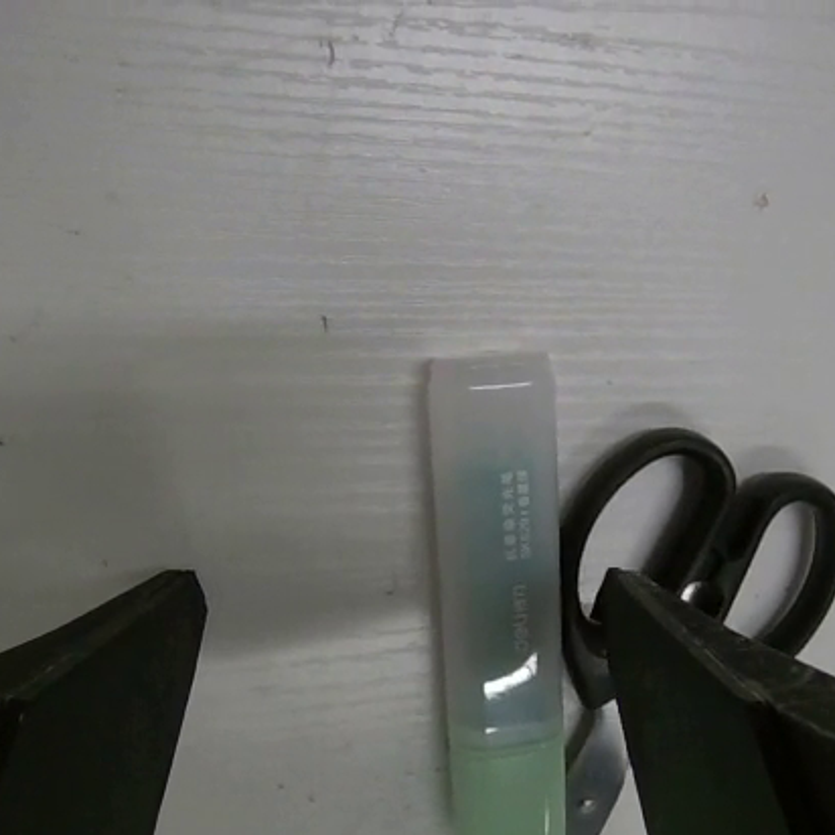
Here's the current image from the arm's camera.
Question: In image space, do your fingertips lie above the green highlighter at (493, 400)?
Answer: no

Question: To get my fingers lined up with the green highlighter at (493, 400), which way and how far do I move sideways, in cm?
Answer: right 2

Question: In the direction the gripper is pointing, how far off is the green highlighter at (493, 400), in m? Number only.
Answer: 0.03

